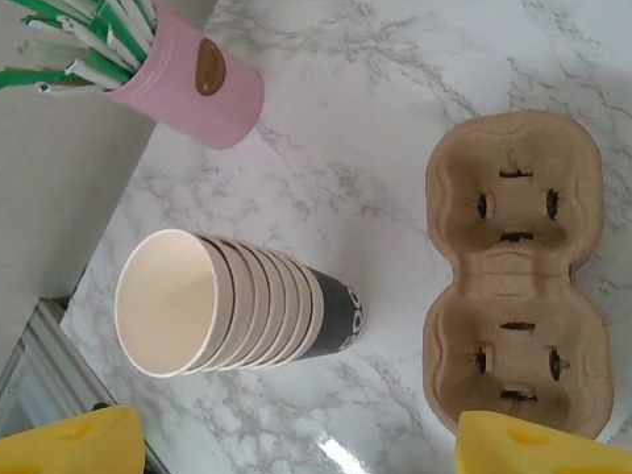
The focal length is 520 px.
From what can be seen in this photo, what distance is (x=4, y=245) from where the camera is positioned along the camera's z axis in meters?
0.67

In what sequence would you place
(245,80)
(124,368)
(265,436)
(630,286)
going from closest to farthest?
1. (630,286)
2. (265,436)
3. (245,80)
4. (124,368)

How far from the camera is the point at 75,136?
0.67 m

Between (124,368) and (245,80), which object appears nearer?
(245,80)

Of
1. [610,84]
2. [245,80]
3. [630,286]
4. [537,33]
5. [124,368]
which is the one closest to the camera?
[630,286]

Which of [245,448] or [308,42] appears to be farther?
[308,42]

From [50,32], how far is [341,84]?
0.929 feet

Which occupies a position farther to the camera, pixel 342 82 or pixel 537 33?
pixel 342 82

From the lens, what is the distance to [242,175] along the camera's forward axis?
0.58 metres

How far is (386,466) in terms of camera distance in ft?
1.41

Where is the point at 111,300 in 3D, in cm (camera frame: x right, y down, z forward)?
(-26.5, 8.3, 66.0)

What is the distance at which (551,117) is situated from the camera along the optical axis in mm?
336

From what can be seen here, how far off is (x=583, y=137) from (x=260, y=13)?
42.3 cm

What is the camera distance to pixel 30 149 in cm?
63.3

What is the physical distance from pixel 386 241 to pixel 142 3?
0.963 ft

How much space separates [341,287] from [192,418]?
0.24 m

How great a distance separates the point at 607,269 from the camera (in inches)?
14.64

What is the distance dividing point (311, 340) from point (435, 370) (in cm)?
8.9

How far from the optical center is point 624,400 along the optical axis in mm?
352

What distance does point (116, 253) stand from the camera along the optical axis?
67.4 cm

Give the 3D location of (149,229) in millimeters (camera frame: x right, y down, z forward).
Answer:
(-211, -9, 646)

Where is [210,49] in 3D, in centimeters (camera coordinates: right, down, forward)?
(-10.6, -18.8, 51.2)
